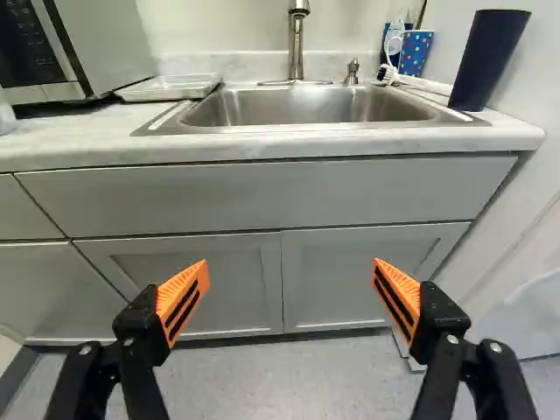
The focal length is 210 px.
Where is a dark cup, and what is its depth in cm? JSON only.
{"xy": [496, 30], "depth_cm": 34.8}
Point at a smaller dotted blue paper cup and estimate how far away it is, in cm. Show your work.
Location: (416, 41)
Edges: (402, 50), (427, 54)
Size in the image = √((427 - 402)² + (54 - 50)²) = 25 px
Real size ≈ 7.6 cm
Depth = focal length × real size / size in the image = 210 × 7.6 / 25 = 63.8 cm
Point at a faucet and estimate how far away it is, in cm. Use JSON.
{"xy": [294, 66], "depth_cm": 67.8}
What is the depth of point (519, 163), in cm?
39.7
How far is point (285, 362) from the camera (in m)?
0.831
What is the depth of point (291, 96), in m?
0.708
